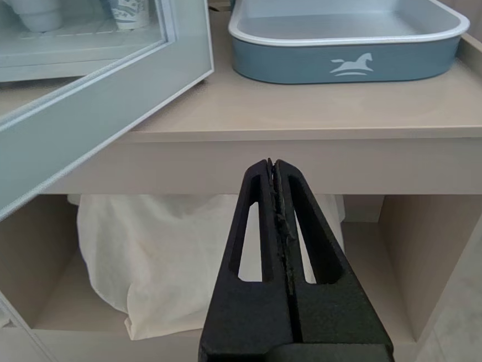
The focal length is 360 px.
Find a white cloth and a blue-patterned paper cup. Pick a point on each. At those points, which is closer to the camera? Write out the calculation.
White cloth: pixel (151, 236), depth ≈ 68.6 cm
Blue-patterned paper cup: pixel (136, 13), depth ≈ 54.8 cm
Depths: 54.8 < 68.6
Closer: blue-patterned paper cup
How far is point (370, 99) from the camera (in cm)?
45.4
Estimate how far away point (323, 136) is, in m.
0.412
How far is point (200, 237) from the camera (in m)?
0.672
